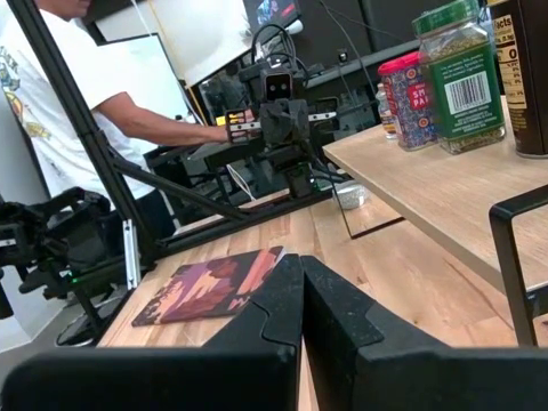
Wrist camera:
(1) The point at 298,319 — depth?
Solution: 67 millimeters
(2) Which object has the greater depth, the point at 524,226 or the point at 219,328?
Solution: the point at 219,328
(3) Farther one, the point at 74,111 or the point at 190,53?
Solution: the point at 190,53
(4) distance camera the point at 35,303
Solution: 2751 millimeters
